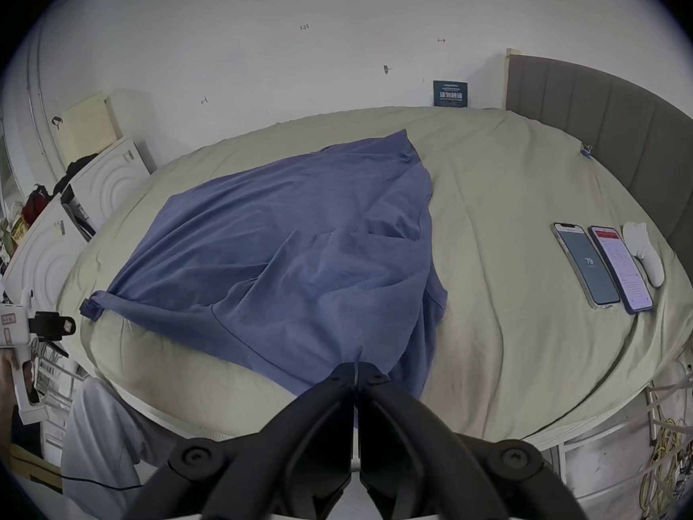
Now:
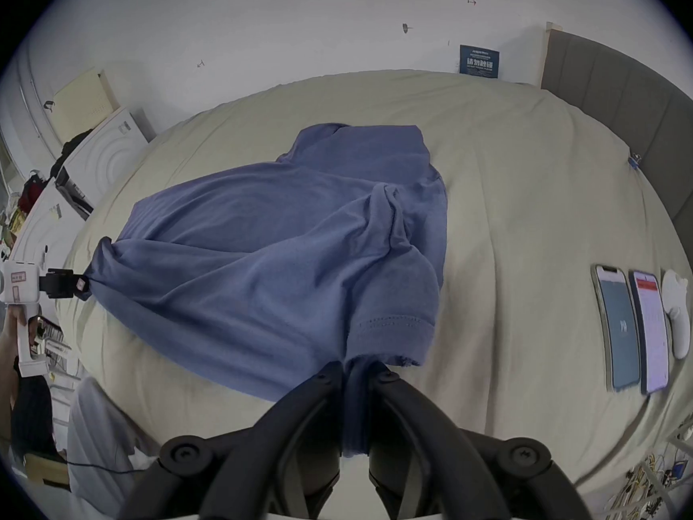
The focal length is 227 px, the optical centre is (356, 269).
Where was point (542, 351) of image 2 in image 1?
[522, 277]
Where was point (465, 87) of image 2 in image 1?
[439, 117]
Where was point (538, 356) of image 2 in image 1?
[520, 281]
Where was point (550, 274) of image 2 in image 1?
[517, 231]
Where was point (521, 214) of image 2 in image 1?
[488, 197]
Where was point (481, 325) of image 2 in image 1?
[469, 262]
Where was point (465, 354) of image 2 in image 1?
[463, 281]
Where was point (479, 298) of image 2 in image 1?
[465, 247]
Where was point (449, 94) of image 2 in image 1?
[427, 124]
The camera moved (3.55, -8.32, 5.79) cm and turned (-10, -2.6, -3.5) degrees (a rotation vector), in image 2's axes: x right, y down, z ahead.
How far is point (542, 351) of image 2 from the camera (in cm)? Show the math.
Match in image 1: (522, 277)
Lens distortion: too large to triangulate
Estimated depth ~ 14.0 cm
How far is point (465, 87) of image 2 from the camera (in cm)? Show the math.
Match in image 1: (439, 117)
Lens distortion: too large to triangulate
Estimated depth ~ 43.9 cm
